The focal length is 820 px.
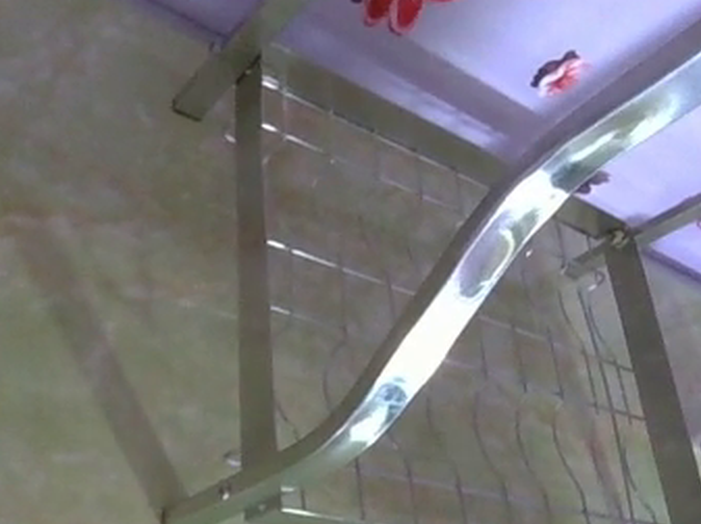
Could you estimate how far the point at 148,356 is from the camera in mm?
419

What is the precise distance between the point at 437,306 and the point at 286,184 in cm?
28.9

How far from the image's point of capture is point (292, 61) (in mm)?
499

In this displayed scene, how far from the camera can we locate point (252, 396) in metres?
0.378

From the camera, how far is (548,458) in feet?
1.955

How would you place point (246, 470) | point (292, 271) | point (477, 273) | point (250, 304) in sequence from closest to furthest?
point (477, 273) → point (246, 470) → point (250, 304) → point (292, 271)

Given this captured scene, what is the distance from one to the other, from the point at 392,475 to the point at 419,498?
0.023 meters

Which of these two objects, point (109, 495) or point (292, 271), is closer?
point (109, 495)

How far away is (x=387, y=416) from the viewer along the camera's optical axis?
0.981 ft

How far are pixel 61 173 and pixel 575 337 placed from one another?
0.442 m

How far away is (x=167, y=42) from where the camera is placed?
54.1 cm

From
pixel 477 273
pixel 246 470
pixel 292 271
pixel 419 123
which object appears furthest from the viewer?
pixel 419 123

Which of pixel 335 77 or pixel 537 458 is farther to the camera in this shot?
pixel 537 458

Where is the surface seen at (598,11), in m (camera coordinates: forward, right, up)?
(0.626, 0.178, 0.181)

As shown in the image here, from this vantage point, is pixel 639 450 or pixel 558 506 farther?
pixel 639 450

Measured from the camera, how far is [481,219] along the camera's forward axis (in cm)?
27.0

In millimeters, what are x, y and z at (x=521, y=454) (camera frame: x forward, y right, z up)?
(579, 120, -136)

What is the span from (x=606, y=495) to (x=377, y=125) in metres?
0.326

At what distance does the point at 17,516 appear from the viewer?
337 mm

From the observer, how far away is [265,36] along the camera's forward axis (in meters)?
0.472

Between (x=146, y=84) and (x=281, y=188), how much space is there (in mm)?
108

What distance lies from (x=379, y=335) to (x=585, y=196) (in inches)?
13.75

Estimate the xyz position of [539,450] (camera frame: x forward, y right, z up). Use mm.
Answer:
(596, 137, -137)
